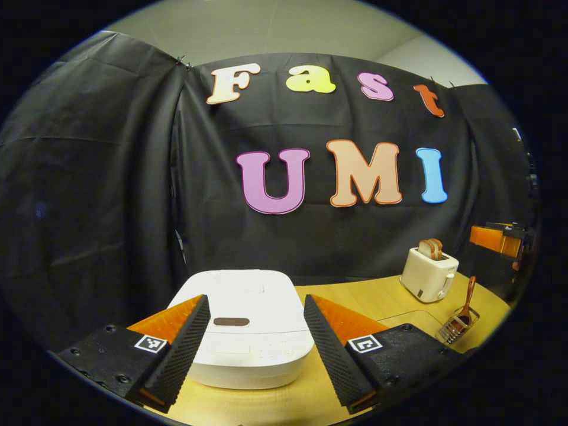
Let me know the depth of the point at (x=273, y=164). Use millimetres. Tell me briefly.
Measured from the camera, the point at (x=273, y=164) is 729 mm away.
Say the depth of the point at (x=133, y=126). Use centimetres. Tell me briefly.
Seen from the camera, the point at (x=133, y=126) lies at a depth of 44.8 cm.
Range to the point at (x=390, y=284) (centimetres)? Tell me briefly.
The point at (x=390, y=284) appears at a camera distance of 59.5 cm.
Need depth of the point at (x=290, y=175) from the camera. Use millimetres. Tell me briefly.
The z-distance from the camera to the point at (x=290, y=175) is 723 mm.
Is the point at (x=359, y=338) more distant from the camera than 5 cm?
Yes
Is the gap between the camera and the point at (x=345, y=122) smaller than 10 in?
No
